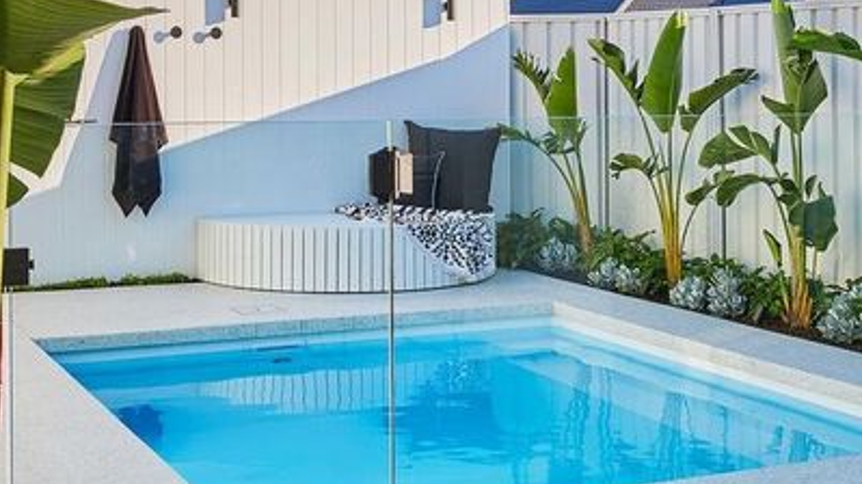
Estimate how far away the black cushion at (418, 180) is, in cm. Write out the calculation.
Edges: (420, 154), (420, 207)
True size ≈ 16.9 cm
Apparent size = 207 − 154 = 53 px
Focal length ≈ 1610 px
Depth = focal length × true size ÷ apparent size = 1610 × 16.9 ÷ 53 = 513.4 cm
